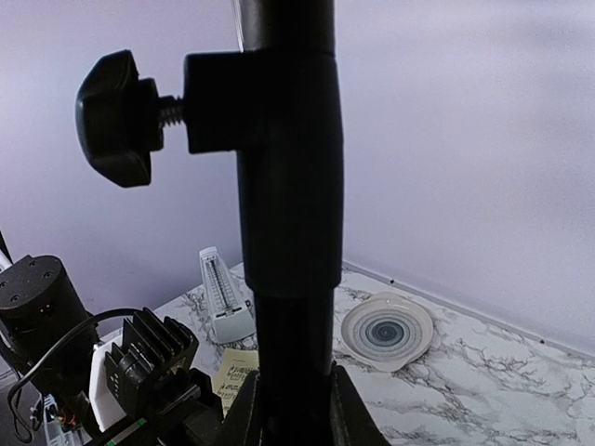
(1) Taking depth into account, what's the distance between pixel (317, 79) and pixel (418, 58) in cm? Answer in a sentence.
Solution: The distance from pixel (317, 79) to pixel (418, 58) is 57.1 cm.
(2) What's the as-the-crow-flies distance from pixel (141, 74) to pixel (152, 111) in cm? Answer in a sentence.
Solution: distance from pixel (141, 74) to pixel (152, 111) is roughly 79.0 cm
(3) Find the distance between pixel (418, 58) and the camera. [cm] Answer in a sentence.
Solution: Measured from the camera, pixel (418, 58) is 50.7 cm away.
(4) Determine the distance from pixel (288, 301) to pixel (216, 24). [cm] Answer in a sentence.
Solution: Measured in 3D, the distance from pixel (288, 301) to pixel (216, 24) is 93.4 cm.
